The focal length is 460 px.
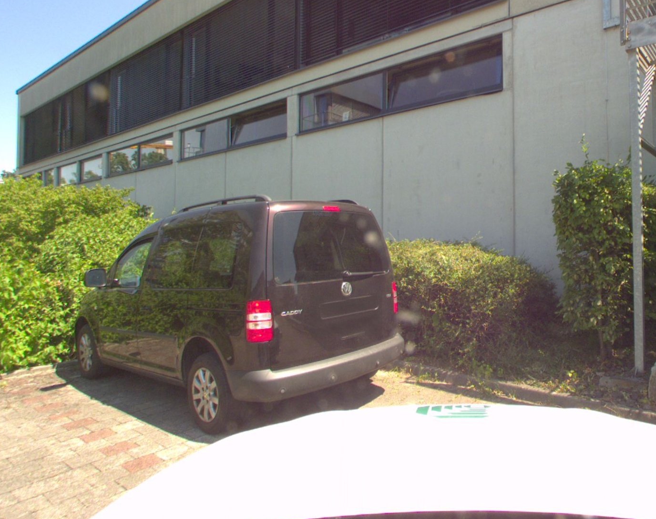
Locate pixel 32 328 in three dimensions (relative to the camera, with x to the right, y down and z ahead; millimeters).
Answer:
(-3455, 807, 6898)

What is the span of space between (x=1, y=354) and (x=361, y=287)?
4.67 m

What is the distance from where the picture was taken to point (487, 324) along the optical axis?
4.85 metres

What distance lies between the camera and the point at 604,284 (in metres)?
3.96

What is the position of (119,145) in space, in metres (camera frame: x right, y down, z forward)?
(-7.11, -4.12, 18.96)

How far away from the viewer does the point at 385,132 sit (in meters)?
8.99

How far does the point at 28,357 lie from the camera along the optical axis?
6630 millimetres

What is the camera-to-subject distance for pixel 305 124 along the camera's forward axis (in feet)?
37.1

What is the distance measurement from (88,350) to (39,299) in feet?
4.13

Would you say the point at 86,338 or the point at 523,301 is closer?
the point at 523,301

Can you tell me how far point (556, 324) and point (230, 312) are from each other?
3637 mm

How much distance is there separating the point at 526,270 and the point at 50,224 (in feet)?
39.4

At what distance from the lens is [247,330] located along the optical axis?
3.70m

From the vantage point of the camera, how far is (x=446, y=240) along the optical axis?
6527 millimetres

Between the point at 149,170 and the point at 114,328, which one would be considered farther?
the point at 149,170

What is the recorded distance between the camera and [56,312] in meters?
7.16

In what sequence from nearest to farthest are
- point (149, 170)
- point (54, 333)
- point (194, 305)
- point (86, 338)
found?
point (194, 305), point (86, 338), point (54, 333), point (149, 170)

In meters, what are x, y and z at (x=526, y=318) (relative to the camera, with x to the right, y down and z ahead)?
(2.37, 0.72, 5.17)

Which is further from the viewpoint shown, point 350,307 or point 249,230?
point 350,307

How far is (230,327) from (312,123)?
8.52m

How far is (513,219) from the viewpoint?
6983mm

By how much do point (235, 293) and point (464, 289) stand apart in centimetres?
241

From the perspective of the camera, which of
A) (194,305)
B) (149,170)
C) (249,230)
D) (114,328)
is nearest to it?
(249,230)
